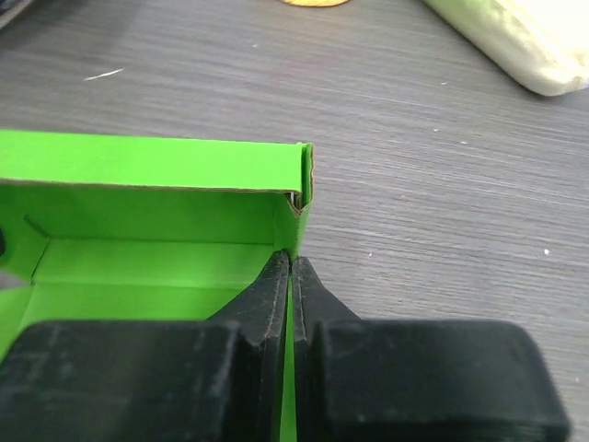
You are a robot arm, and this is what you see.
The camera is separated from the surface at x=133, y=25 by 27.4 centimetres.
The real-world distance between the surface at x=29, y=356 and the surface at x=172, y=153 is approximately 8.2 centimetres.
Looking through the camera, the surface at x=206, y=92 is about 24.8 centimetres away.
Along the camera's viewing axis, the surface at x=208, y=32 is 28.3 centimetres out.
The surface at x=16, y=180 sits 10.0 centimetres from the camera.
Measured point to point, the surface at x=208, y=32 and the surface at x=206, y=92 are 7.0 centimetres apart.
